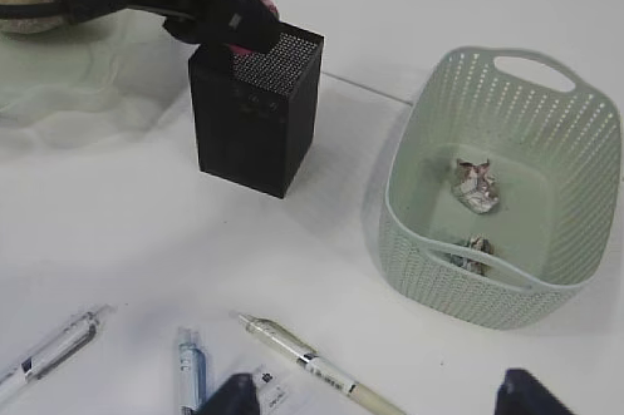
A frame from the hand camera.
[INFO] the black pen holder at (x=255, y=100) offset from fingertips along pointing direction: 12.8 inches
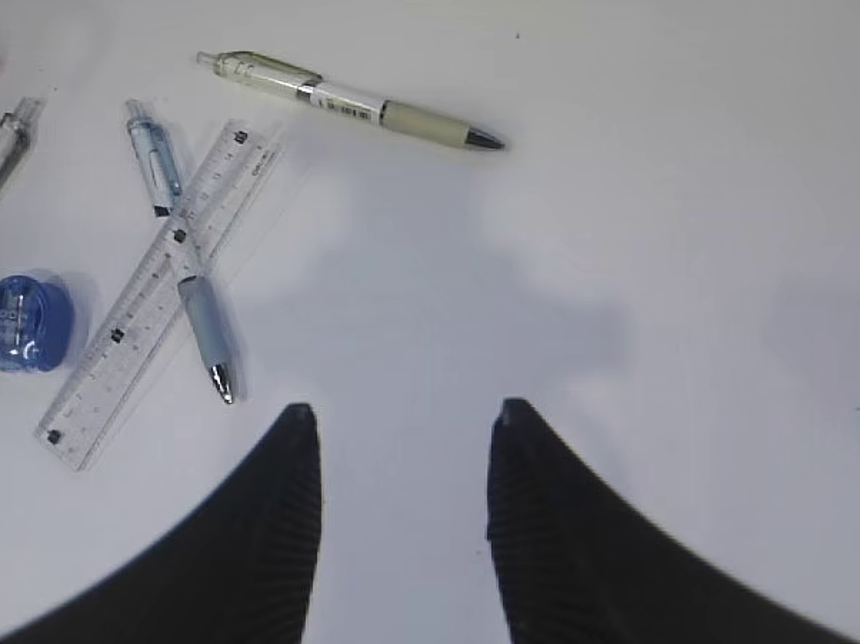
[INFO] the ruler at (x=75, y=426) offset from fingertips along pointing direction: 5.8 inches
